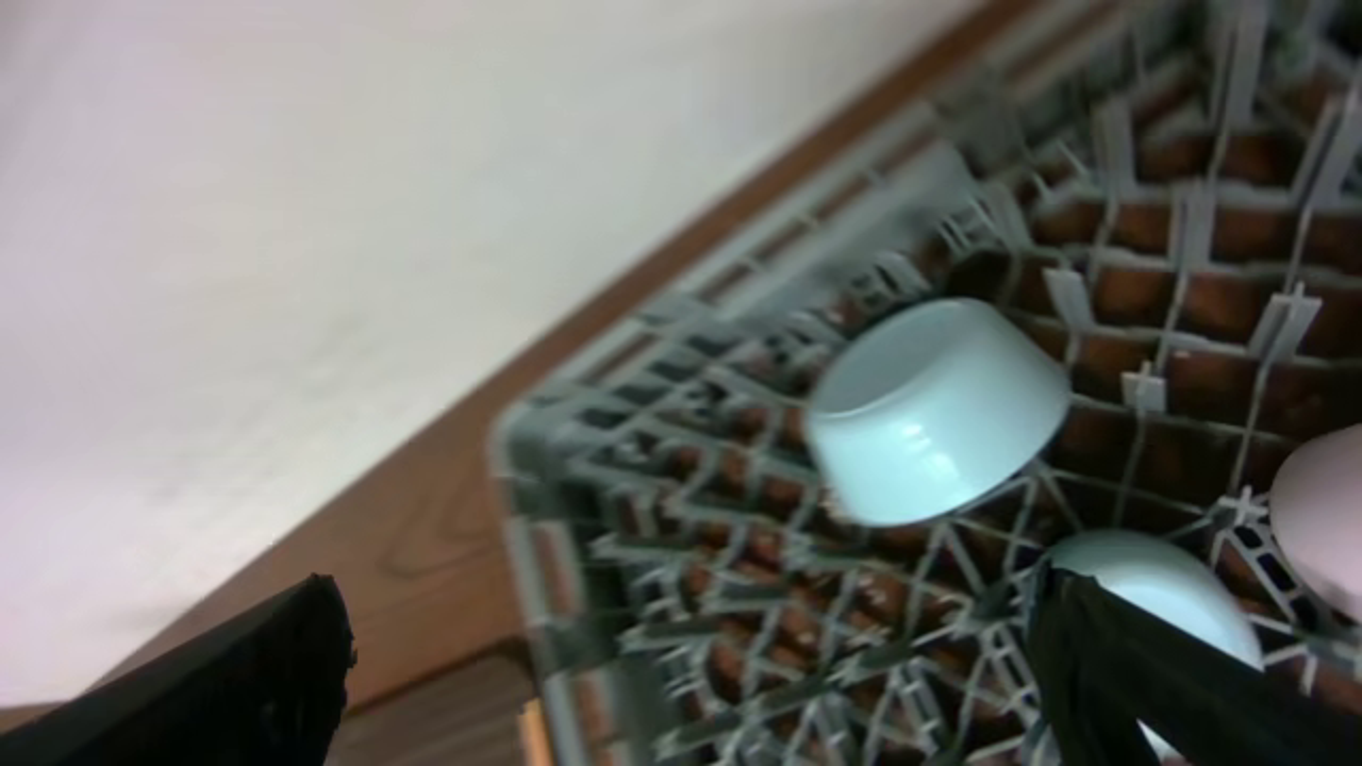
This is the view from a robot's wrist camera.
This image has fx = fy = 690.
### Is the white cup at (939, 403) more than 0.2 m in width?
no

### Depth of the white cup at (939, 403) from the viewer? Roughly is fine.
~27 cm

